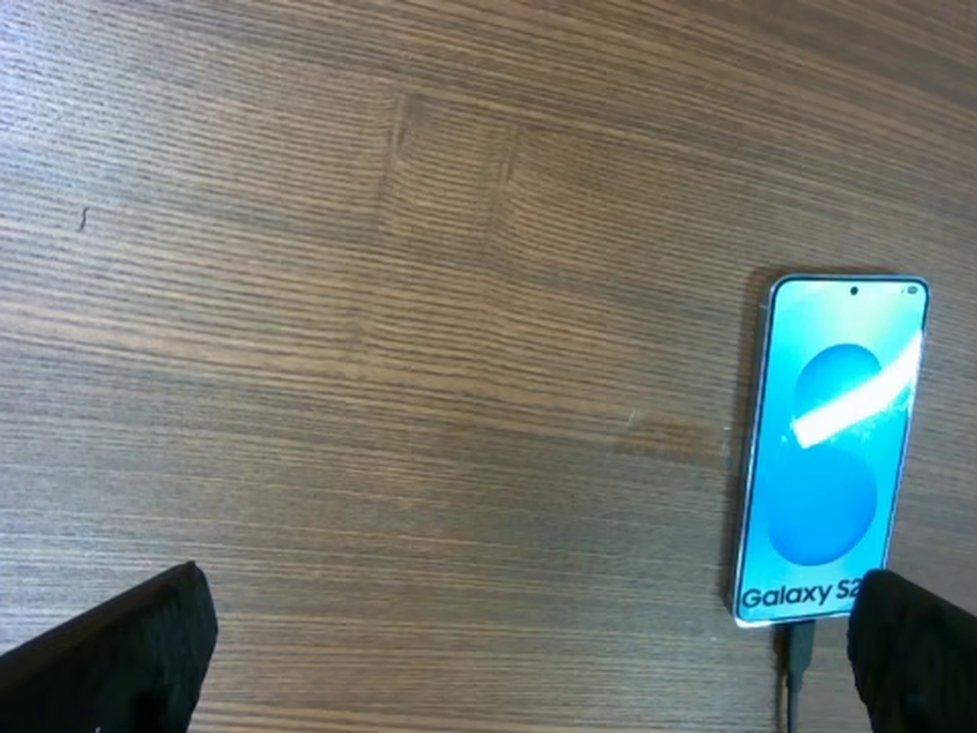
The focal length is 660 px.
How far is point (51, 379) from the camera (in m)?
0.20
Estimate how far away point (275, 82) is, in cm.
19.7
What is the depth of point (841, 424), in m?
0.26
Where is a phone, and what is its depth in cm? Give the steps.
Location: (847, 318)
Opposite edges: (799, 620), (853, 276)
Size in pixels = √((853 − 799)² + (620 − 276)²) = 348 px
Physical size ≈ 14.5 cm
Depth = focal length × physical size / size in pixels = 660 × 14.5 / 348 = 27.5 cm
